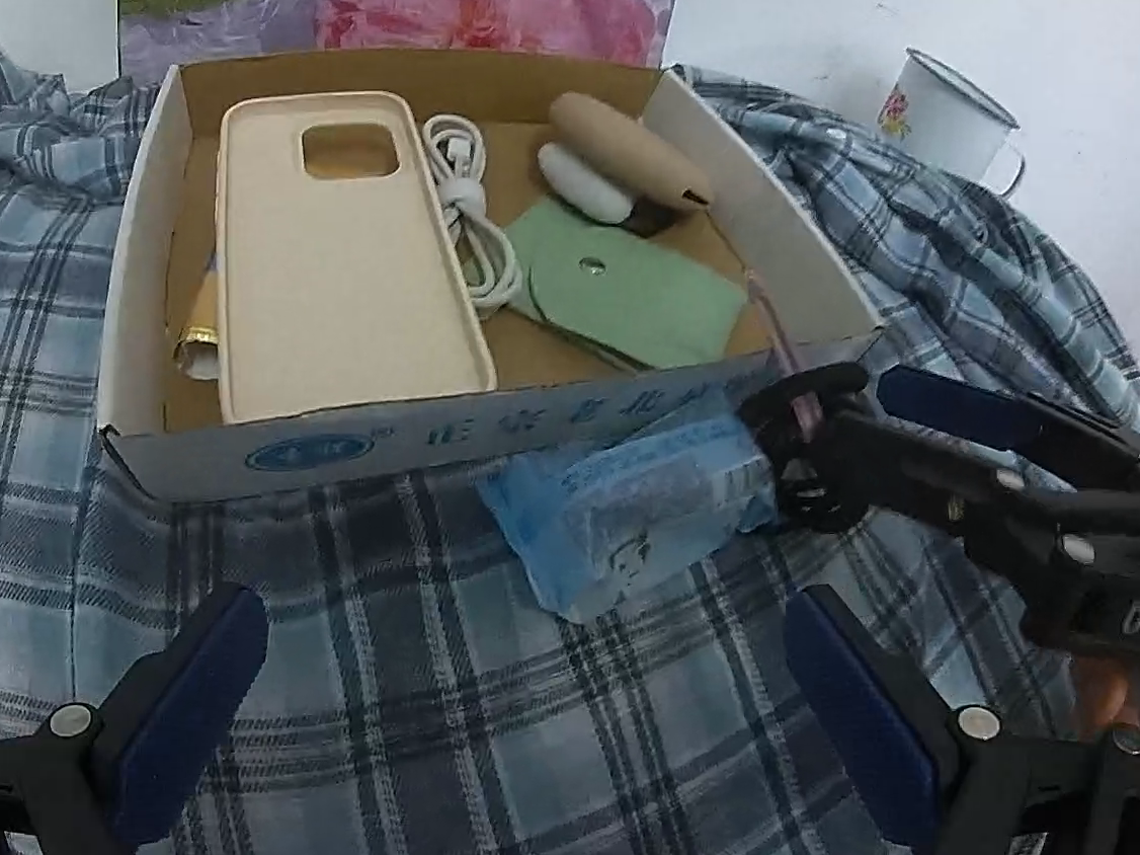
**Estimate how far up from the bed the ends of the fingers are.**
I'd estimate 2.5 cm.

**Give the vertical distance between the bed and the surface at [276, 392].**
It's 1.9 cm up.

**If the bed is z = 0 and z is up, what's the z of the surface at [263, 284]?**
It's 2.3 cm up.

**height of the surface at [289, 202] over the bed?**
It's 2.6 cm up.

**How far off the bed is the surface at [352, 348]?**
Its height is 2.0 cm.

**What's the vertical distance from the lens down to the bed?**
The camera is at 14.8 cm.

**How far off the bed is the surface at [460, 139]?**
Its height is 1.5 cm.

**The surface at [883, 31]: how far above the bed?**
It's 8.7 cm up.

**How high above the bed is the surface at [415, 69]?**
Its height is 3.6 cm.

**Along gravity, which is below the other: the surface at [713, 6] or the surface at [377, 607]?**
The surface at [377, 607] is lower.

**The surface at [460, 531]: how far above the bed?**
It's 0.0 cm up.

